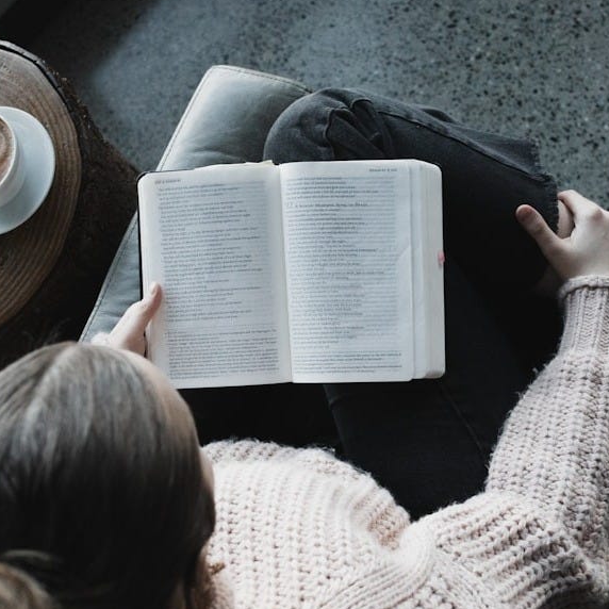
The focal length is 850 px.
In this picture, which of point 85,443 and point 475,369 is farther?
point 475,369

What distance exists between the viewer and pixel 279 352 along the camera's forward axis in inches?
36.5

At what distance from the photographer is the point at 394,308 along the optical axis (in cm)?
91

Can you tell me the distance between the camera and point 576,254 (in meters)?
0.96

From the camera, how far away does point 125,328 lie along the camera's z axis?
895 mm

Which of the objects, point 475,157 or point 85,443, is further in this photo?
point 475,157

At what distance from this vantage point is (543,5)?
1.54m

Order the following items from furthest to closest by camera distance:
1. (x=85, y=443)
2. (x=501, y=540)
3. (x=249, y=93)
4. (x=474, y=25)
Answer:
(x=474, y=25) > (x=249, y=93) > (x=501, y=540) > (x=85, y=443)

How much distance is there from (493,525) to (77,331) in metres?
0.67

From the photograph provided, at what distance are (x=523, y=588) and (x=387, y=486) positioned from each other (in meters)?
0.21

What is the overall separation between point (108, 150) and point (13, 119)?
0.46 feet

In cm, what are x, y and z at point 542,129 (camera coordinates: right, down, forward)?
(41, -30, 148)

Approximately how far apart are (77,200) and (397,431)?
496 mm

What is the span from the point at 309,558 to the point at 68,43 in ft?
4.43

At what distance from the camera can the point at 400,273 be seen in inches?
36.0

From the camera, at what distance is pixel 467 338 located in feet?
3.07

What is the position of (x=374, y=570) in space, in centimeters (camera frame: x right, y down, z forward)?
(6, 22, 71)

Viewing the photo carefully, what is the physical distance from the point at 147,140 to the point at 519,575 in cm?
115

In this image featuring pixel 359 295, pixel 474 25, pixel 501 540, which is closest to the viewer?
pixel 501 540

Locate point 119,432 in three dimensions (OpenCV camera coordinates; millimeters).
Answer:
(-107, 74, 492)

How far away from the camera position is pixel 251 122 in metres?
1.16

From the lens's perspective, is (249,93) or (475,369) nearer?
(475,369)

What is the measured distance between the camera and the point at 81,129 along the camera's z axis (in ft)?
3.61
